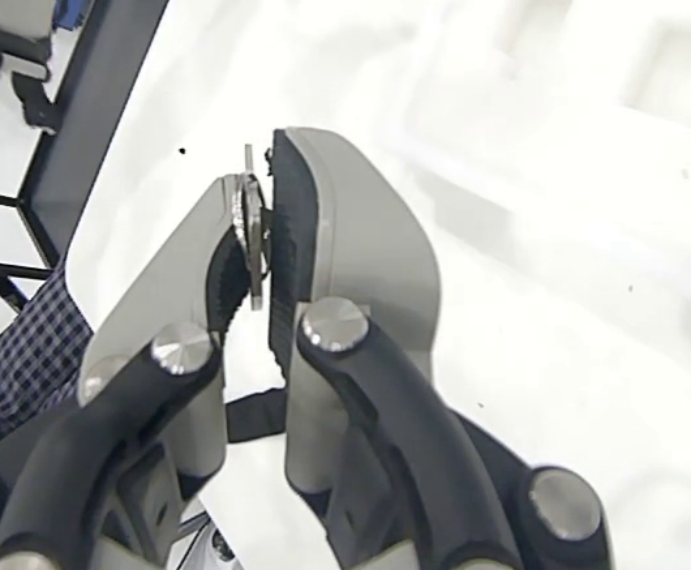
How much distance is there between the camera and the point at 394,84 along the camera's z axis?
46.7 centimetres

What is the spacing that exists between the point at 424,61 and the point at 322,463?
0.37 meters

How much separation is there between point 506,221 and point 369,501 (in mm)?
343

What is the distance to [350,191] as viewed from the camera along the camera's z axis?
103 mm

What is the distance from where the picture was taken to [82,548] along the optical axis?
0.215ft

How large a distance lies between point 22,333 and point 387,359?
984 millimetres

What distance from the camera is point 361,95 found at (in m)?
0.49

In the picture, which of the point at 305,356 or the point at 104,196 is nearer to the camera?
the point at 305,356

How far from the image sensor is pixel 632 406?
354 millimetres

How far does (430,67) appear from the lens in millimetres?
411

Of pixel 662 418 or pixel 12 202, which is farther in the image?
pixel 12 202

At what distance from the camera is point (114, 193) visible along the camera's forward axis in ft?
2.39

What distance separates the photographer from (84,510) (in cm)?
6.8

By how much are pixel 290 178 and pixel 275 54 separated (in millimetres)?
495

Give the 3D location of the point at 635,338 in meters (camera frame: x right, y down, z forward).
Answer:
(0.154, 0.028, 0.355)

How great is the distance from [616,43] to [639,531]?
258mm

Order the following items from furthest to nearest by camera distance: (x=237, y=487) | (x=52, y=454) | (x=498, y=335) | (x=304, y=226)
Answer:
(x=237, y=487) → (x=498, y=335) → (x=304, y=226) → (x=52, y=454)

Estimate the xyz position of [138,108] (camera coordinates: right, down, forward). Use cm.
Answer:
(-25.5, -21.2, 71.3)

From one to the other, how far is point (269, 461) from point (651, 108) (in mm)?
375

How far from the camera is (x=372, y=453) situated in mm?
82

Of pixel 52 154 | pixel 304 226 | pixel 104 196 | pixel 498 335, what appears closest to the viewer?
pixel 304 226

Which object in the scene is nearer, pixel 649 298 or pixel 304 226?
pixel 304 226

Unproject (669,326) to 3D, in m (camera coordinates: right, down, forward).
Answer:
(0.167, 0.021, 0.345)
